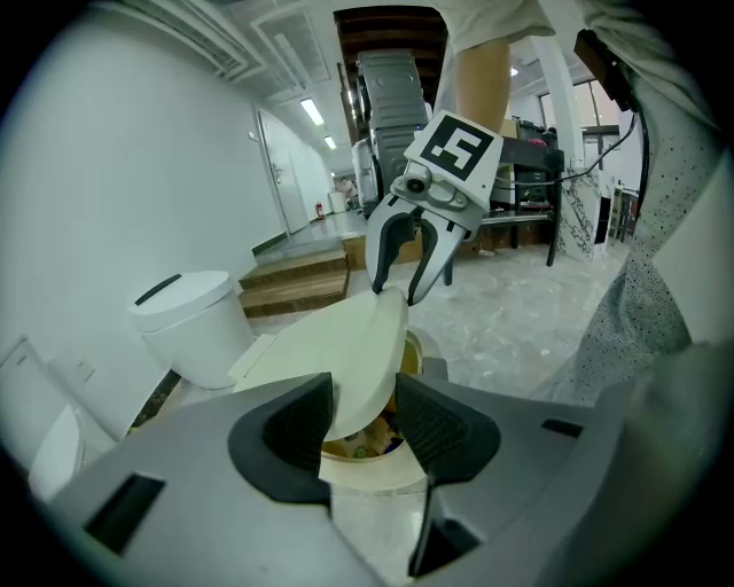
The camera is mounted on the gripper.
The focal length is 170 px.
| which nearer the surface at (x=490, y=237) vs the surface at (x=447, y=284) | surface at (x=447, y=284) |
